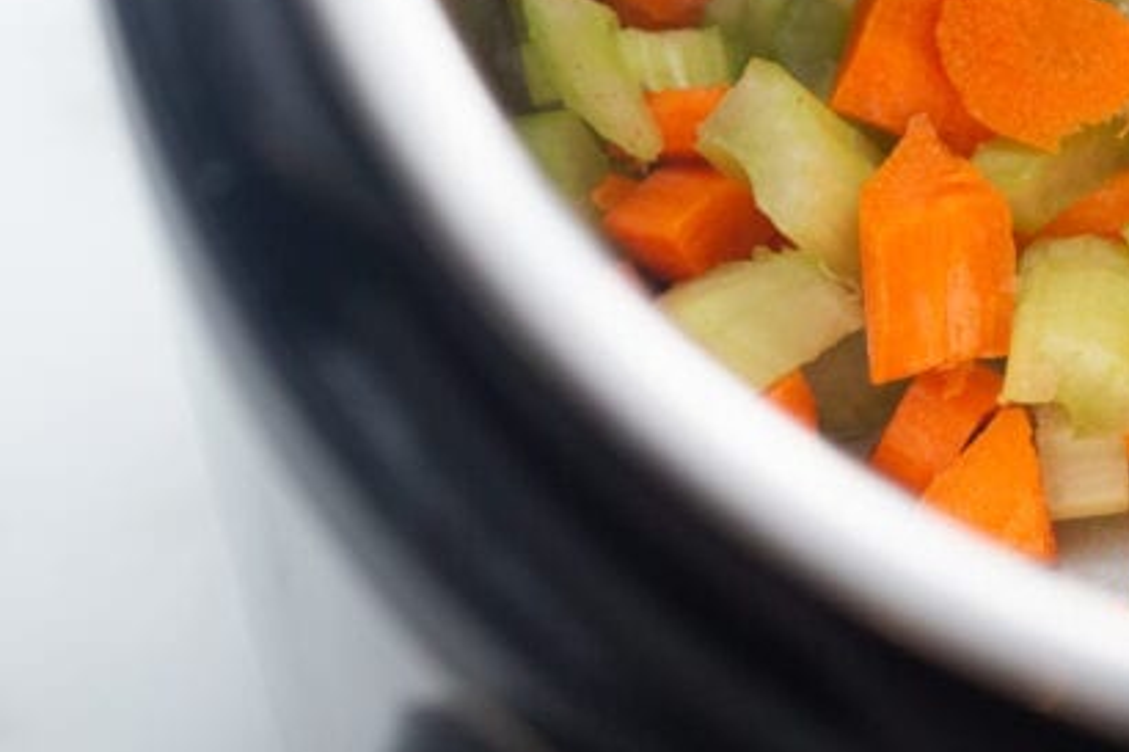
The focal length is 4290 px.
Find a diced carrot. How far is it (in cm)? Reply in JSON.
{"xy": [934, 260], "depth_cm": 37.9}
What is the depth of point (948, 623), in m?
0.27
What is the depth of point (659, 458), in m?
0.27
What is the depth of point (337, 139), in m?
0.28
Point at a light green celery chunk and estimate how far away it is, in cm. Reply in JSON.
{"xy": [794, 161], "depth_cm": 38.5}
